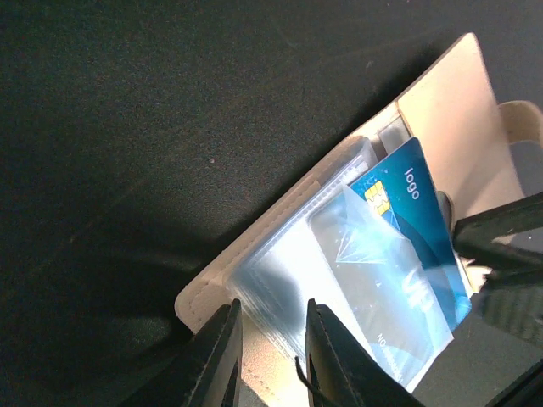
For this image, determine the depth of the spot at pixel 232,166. around 0.096 m
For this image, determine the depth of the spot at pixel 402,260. around 0.120 m
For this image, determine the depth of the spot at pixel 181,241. around 0.089 m
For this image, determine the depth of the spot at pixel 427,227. around 0.125 m
